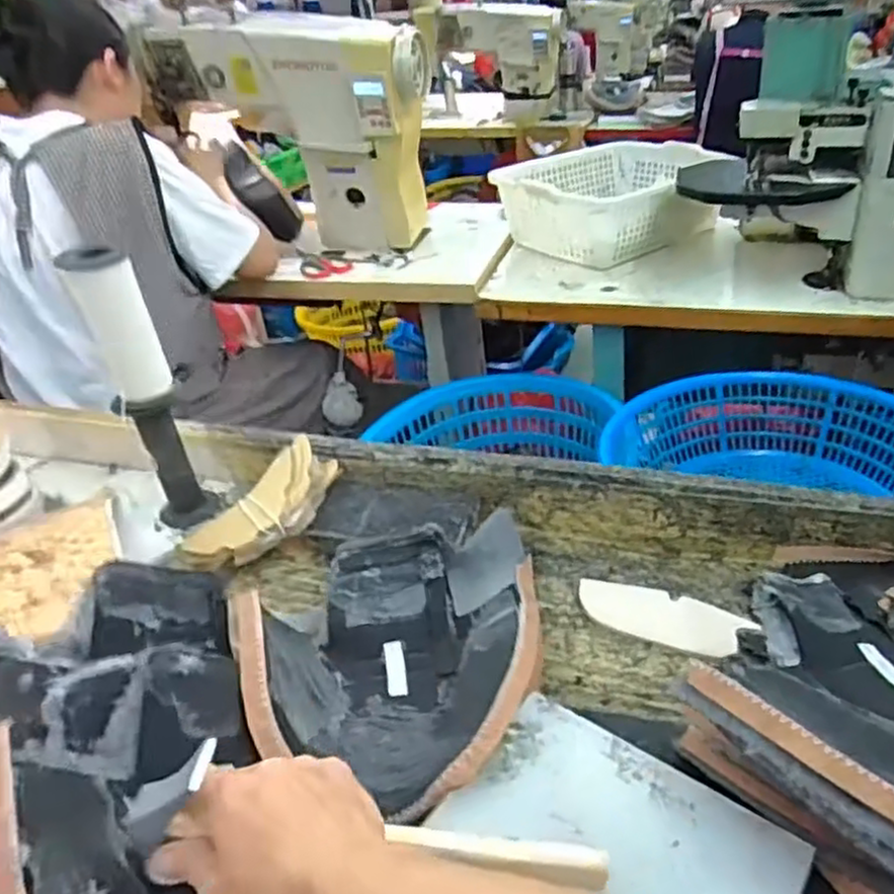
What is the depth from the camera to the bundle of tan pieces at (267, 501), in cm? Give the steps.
Opposite edges: (207, 569), (332, 459)
Physical size across the view: about 16.5 cm
Size in pixels = sqrt((332 - 207)^2 + (569 - 459)^2) = 167 px
Focal length: about 720 px
Depth = focal length * physical size / size in pixels = 720 * 16.5 / 167 = 71.1 cm
